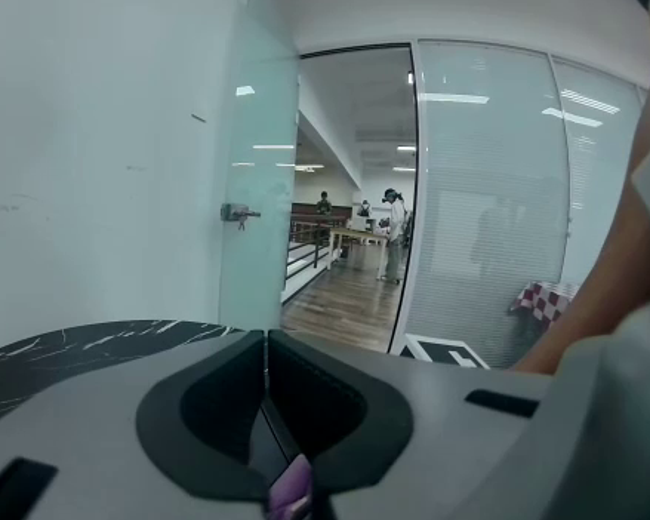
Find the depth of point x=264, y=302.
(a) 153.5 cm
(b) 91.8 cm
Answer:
(a) 153.5 cm
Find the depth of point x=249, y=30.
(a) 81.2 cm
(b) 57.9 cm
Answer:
(a) 81.2 cm
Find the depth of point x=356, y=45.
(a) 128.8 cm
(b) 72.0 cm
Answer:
(a) 128.8 cm
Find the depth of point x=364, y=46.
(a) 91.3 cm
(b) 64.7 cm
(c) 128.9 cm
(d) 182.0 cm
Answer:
(c) 128.9 cm
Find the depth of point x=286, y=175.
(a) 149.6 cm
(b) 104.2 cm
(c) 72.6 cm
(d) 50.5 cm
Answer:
(a) 149.6 cm
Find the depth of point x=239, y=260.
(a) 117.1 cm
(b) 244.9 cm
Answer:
(a) 117.1 cm
